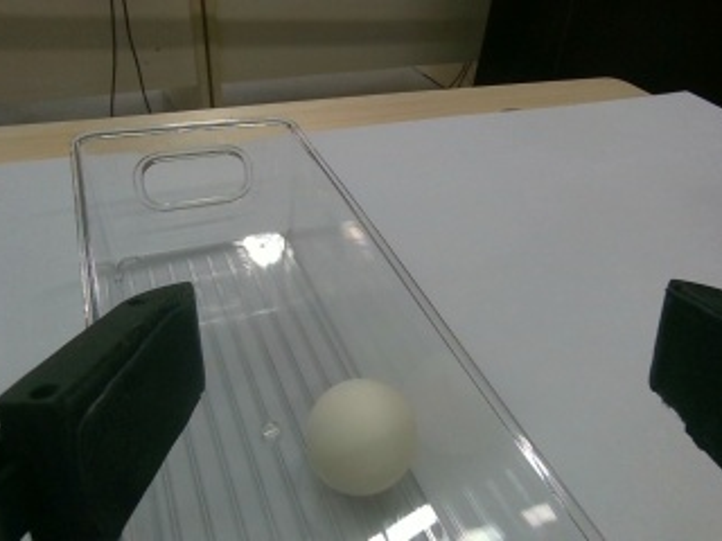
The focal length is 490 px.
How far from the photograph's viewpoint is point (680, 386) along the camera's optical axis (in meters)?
0.082

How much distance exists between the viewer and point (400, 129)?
0.416 meters

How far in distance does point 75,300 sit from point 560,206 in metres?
0.315

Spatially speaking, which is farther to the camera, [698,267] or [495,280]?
[698,267]

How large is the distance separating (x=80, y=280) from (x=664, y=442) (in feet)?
0.961

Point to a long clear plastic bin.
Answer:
(186, 176)

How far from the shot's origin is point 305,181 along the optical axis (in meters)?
0.243

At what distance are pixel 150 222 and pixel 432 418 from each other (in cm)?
17.4

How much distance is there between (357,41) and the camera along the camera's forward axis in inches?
61.11

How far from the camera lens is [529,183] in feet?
1.229

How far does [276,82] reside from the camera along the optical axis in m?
1.522

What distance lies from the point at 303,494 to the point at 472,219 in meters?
0.212

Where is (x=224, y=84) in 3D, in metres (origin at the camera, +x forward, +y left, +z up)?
(1.456, 0.401, 0.550)

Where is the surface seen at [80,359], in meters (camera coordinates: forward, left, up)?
(0.066, 0.037, -0.012)

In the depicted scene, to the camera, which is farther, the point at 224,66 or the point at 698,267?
the point at 224,66

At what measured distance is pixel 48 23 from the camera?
1.191 m

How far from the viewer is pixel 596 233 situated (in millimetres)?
337

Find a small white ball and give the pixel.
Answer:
(362,436)

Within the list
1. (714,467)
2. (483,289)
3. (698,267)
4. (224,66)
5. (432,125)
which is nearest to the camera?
(714,467)
